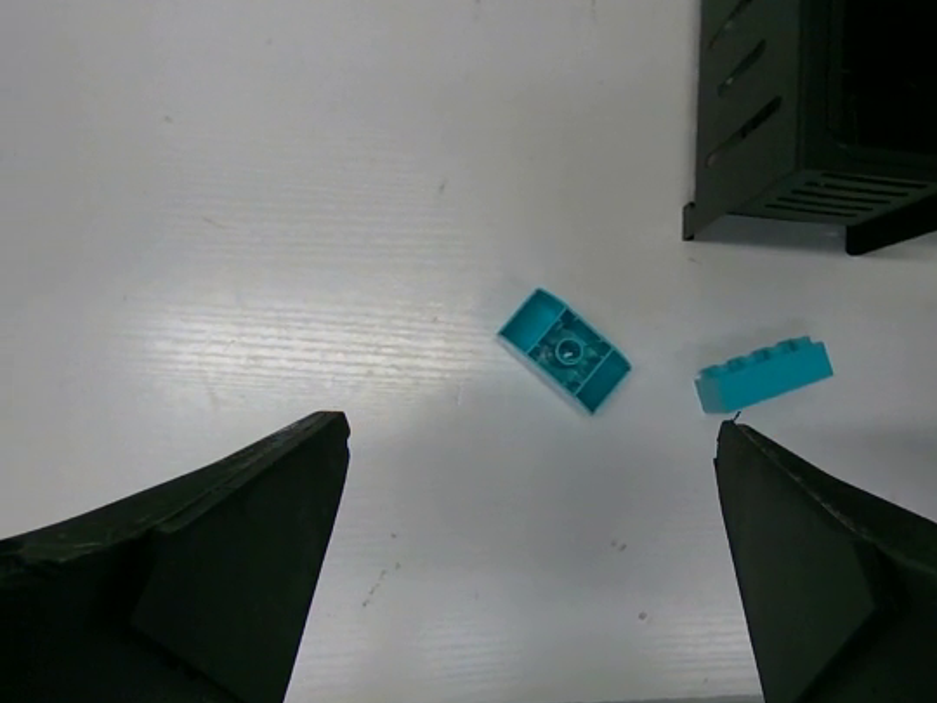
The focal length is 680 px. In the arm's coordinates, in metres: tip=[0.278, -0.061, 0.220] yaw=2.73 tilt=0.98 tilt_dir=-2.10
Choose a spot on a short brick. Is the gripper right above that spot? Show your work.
Short brick: at (566, 351)
Where the gripper would land: (478, 424)
Error right in the picture ≈ 0.040 m
Error up in the picture ≈ 0.035 m
Picture right, in the arm's axes = (cos(yaw), sin(yaw)) = (cos(2.73), sin(2.73)) = (-0.916, 0.400)
Picture up, in the arm's axes = (-sin(yaw), cos(yaw)) = (-0.400, -0.916)
Move = error right × picture right + error up × picture up = 0.040 × (-0.916, 0.400) + 0.035 × (-0.400, -0.916) = (-0.051, -0.016) m
Goal = tip + move = (0.278, -0.061) + (-0.051, -0.016) = (0.227, -0.077) m
Distance to move = √((-0.051)² + (-0.016)²) = 0.053 m
Lined up (within 0.02 m)? 0.053 ≥ 0.02, so no
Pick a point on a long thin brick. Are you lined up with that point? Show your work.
Long thin brick: at (764, 374)
Where the gripper would land: (478, 424)
Error right in the picture ≈ 0.145 m
Error up in the picture ≈ 0.026 m
Picture right, in the arm's axes = (cos(yaw), sin(yaw)) = (cos(2.73), sin(2.73)) = (-0.916, 0.400)
Picture up, in the arm's axes = (-sin(yaw), cos(yaw)) = (-0.400, -0.916)
Move = error right × picture right + error up × picture up = 0.145 × (-0.916, 0.400) + 0.026 × (-0.400, -0.916) = (-0.143, 0.034) m
Goal = tip + move = (0.278, -0.061) + (-0.143, 0.034) = (0.135, -0.027) m
Distance to move = √((-0.143)² + 0.034²) = 0.147 m
Lined up (within 0.02 m)? 0.147 ≥ 0.02, so no
